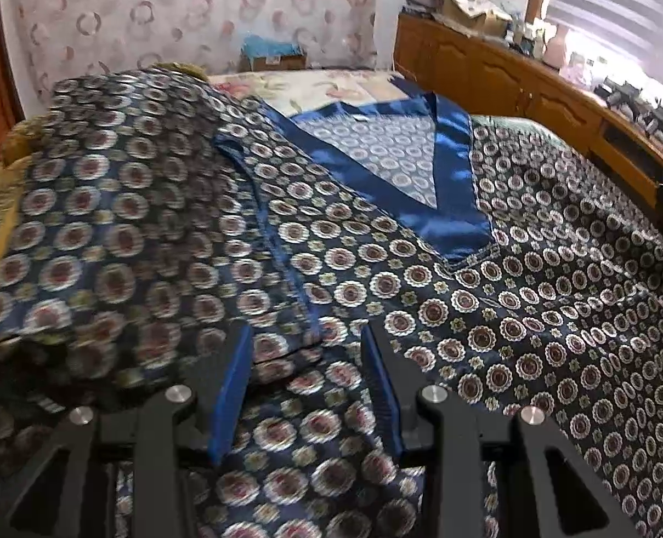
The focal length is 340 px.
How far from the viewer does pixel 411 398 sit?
0.262 ft

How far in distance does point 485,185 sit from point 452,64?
1730 millimetres

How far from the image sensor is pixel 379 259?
0.191 meters

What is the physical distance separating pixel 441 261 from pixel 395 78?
1413mm

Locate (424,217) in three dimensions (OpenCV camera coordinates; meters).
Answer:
(0.063, -0.034, 0.221)

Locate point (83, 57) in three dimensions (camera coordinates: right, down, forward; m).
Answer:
(-1.381, -1.160, 1.211)

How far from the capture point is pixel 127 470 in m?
0.094

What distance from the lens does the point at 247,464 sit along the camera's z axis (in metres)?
0.110

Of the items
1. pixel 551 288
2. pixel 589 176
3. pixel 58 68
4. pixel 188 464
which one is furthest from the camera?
pixel 58 68

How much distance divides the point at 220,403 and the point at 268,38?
6.830 ft

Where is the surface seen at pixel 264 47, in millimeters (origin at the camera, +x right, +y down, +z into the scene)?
(-361, -1234, 1564)

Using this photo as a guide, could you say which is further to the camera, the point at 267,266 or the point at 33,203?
the point at 267,266

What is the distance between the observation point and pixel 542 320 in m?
0.173

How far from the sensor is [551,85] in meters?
1.035

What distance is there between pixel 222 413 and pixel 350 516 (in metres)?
0.074

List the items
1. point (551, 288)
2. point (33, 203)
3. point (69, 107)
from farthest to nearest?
point (551, 288) > point (69, 107) > point (33, 203)

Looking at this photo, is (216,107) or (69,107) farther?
(216,107)

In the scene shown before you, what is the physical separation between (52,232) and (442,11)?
2.121m

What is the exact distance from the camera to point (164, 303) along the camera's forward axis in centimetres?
12.4

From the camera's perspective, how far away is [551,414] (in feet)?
0.451

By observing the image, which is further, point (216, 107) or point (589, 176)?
point (589, 176)

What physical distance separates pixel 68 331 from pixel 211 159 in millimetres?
153

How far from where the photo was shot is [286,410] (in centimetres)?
12.8
